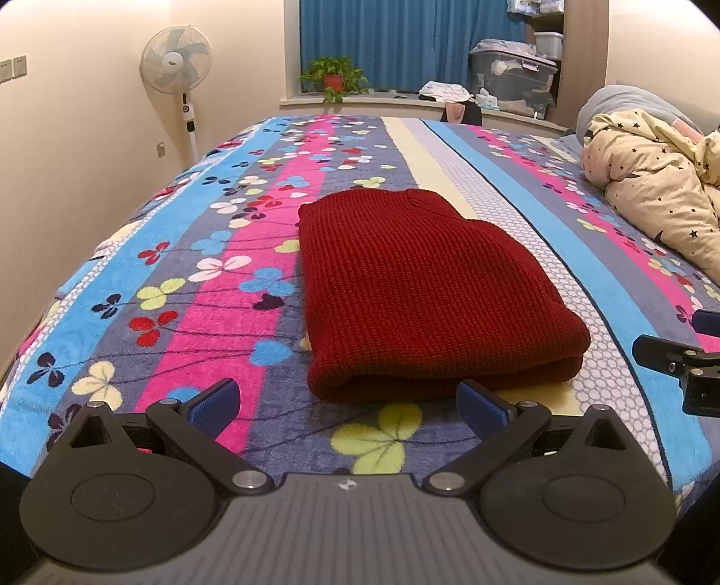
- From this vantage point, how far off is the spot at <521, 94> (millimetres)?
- The depth is 1821 millimetres.
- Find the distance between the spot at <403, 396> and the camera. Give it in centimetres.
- Depth: 26.0 centimetres.
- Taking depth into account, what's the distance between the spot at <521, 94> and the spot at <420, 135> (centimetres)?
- I'd say 140.6 centimetres.
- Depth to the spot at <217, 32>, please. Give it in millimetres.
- It's 1490 millimetres away.
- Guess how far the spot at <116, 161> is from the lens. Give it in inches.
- It's roughly 53.8 inches from the lens.
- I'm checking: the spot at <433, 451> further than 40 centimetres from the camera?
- no
